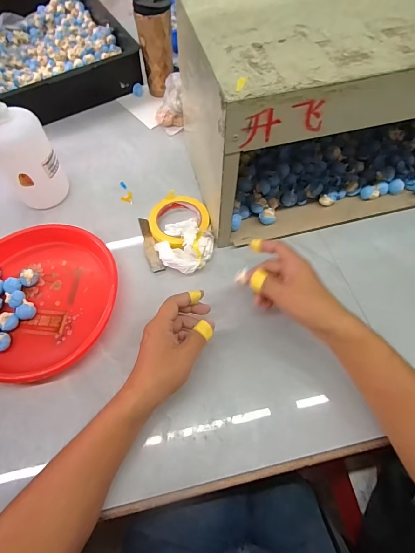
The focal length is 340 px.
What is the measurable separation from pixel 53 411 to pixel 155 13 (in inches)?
28.61

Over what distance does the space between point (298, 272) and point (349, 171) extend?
290 millimetres

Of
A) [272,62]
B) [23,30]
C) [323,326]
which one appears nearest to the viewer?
[272,62]

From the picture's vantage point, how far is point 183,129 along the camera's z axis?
27.27 inches

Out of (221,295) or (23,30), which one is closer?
(221,295)

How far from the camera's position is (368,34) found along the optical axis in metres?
0.382

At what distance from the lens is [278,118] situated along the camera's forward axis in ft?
1.201

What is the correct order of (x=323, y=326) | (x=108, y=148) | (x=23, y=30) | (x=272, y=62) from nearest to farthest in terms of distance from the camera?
(x=272, y=62) < (x=323, y=326) < (x=108, y=148) < (x=23, y=30)

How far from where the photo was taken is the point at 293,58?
14.23 inches

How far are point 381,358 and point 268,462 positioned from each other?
0.189m

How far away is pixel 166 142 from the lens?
69.6 centimetres

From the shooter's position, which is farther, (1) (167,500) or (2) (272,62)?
(1) (167,500)

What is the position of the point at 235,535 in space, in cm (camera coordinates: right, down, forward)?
(3.8, 37.6, 54.0)

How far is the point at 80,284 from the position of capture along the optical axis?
1.770ft

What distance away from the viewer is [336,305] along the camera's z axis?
1.380 feet

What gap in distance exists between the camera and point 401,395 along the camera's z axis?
0.387 meters

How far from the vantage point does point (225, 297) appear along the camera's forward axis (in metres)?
0.544

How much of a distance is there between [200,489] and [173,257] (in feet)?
1.000

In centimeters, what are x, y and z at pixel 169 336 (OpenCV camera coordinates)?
(-4.9, 7.2, 42.5)

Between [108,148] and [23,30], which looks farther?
[23,30]

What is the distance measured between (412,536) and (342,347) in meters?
0.398

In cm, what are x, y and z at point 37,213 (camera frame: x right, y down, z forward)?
(-32.8, -12.3, 61.6)

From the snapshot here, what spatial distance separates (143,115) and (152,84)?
0.082m
